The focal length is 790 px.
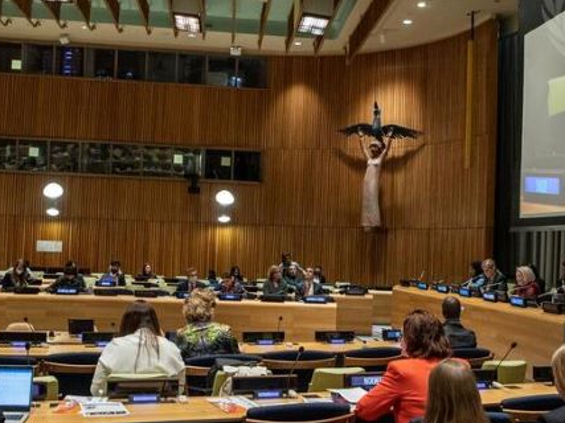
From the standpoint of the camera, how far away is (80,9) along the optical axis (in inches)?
663

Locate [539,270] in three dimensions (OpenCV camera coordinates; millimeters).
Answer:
(4960, 1140, 15028)

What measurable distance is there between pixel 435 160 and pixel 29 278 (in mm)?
9241

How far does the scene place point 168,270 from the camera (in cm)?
2027

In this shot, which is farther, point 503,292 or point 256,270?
point 256,270

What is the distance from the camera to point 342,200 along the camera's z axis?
2025 centimetres

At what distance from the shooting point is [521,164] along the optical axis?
13.0 meters

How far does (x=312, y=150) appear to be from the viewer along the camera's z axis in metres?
20.5

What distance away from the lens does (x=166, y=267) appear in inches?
797

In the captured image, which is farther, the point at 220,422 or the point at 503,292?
the point at 503,292

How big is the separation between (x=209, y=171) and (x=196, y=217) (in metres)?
1.26

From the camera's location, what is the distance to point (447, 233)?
57.8 feet

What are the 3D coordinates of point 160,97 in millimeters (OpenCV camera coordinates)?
(-3166, -2986, 20560)

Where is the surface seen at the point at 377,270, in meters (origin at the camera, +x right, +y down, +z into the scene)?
(2.40, 1.48, 19.73)

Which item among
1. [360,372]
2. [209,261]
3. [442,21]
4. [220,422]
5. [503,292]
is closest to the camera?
[220,422]

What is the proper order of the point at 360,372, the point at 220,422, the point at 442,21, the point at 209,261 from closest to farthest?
the point at 220,422 → the point at 360,372 → the point at 442,21 → the point at 209,261

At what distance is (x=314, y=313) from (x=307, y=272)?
3779 millimetres

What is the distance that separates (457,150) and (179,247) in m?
7.50

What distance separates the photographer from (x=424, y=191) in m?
18.5

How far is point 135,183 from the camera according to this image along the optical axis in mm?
20387

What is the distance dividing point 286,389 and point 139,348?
1022mm

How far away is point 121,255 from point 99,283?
18.9 ft

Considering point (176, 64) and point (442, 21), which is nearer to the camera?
point (442, 21)
